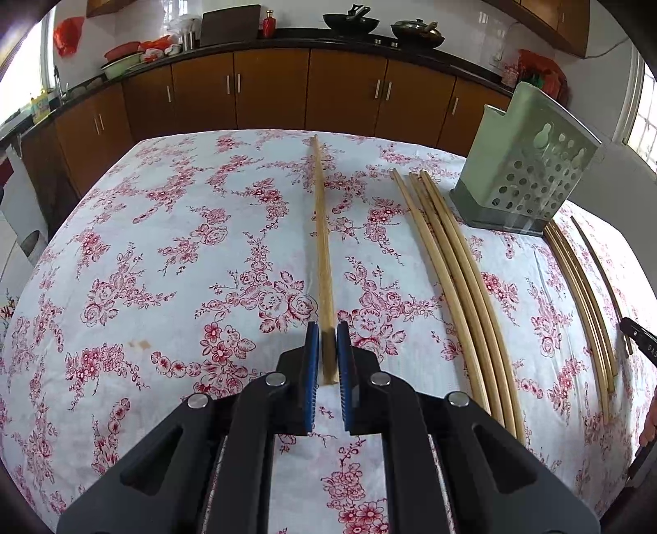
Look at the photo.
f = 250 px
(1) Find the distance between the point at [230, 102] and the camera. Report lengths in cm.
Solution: The point at [230, 102] lies at roughly 106.4 cm from the camera.
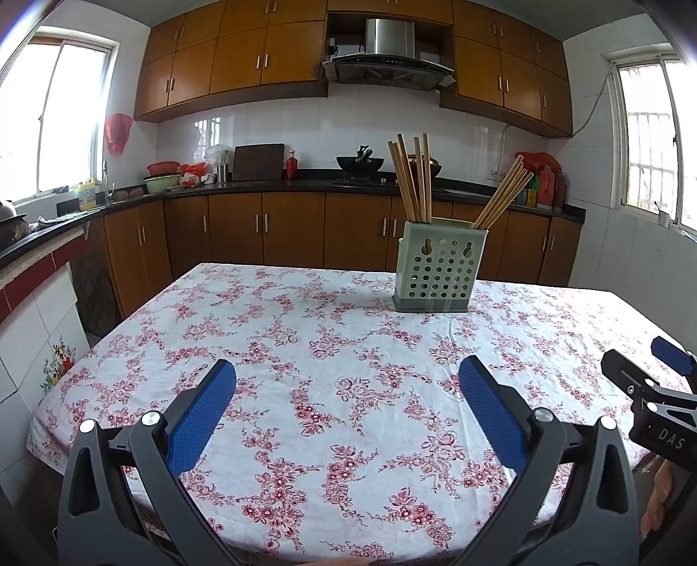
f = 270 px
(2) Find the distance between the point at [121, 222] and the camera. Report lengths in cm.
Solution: The point at [121, 222] lies at roughly 110.2 cm from the camera.
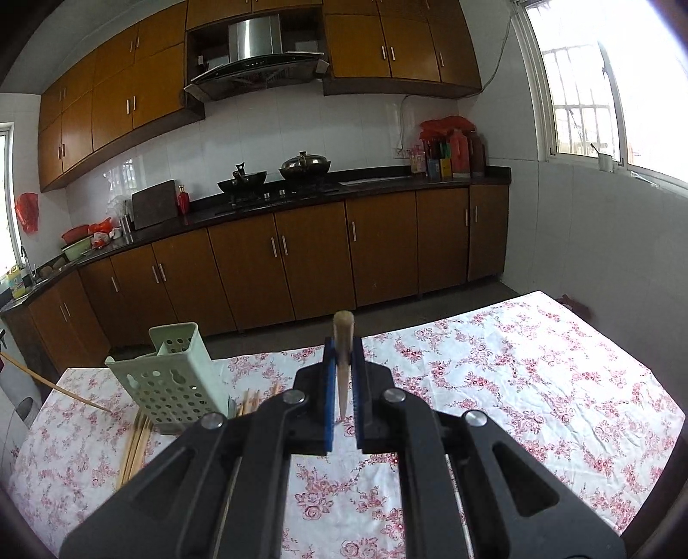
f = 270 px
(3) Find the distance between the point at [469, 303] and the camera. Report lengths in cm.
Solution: The point at [469, 303] lies at roughly 162.1 cm from the camera.
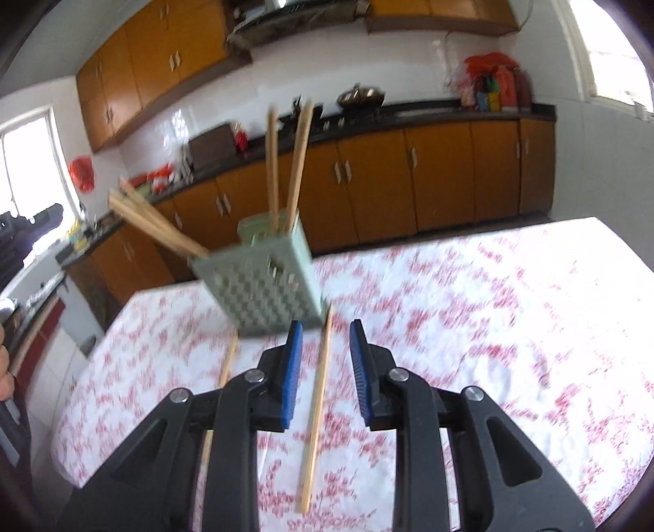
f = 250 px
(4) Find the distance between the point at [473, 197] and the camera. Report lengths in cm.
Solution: The point at [473, 197] lies at roughly 133.9 cm from the camera.
